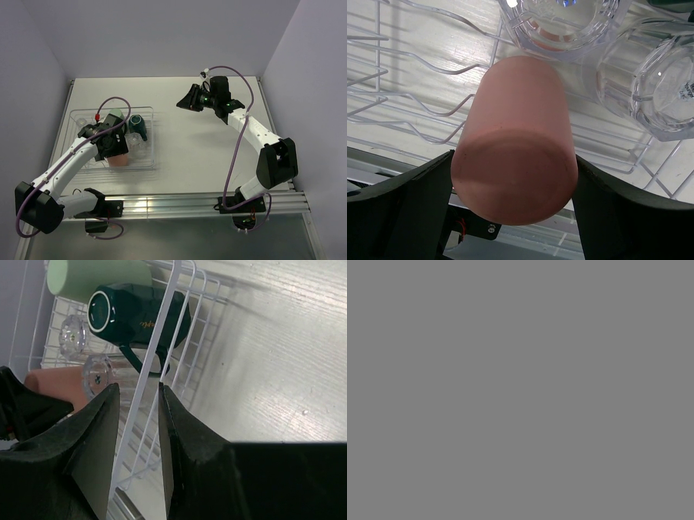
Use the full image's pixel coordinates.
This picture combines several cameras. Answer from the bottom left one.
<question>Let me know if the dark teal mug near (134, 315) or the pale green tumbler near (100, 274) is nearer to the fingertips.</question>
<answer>dark teal mug</answer>
